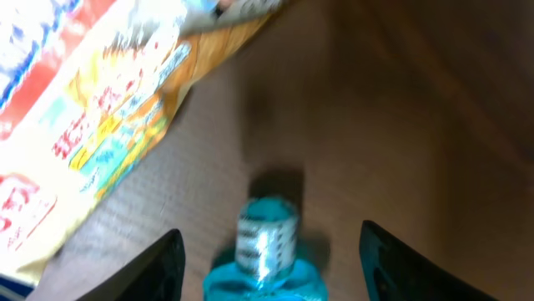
Operator: Horizontally in the camera view, the space between the bottle @ (268, 276) and the packet @ (103, 62) lies on which side of the bottle @ (268, 276), left or right?
Robot: left
Operator: To help someone find the bottle @ (268, 276), should I tell them to look left of the packet @ (103, 62) in the image?
Robot: no
Operator: If paint floods the photo upward from the bottom, does the bottle @ (268, 276) stay clear of it longer than the packet @ (103, 62)?
Robot: no
